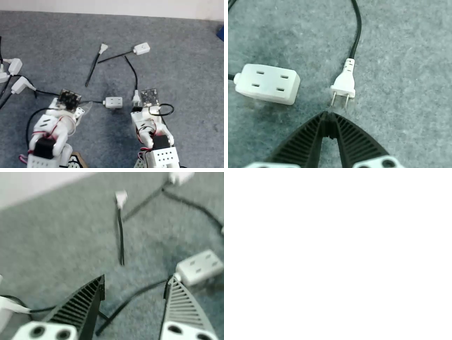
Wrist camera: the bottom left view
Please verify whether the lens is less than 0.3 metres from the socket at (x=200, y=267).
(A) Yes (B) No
A

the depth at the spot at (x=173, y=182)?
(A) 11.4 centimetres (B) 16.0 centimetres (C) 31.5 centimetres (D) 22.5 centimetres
C

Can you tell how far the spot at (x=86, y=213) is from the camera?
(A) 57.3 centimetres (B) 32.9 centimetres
B

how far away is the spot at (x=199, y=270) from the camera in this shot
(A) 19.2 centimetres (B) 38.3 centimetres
A

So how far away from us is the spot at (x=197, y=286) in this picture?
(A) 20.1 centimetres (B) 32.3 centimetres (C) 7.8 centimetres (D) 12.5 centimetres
A

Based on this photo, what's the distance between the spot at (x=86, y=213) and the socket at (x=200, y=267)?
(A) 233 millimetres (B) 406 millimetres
A

